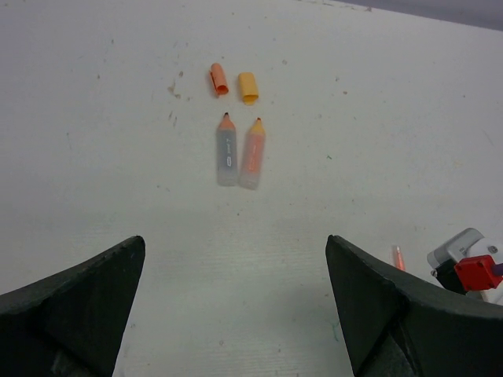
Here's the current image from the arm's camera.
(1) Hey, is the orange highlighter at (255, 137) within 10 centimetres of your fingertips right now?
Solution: No.
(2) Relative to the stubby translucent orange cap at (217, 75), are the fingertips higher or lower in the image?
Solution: Lower.
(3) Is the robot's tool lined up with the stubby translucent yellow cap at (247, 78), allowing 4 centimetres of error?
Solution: No.
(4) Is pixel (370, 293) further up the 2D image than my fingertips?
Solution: No.
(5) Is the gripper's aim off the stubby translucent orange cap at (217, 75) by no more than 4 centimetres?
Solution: No.
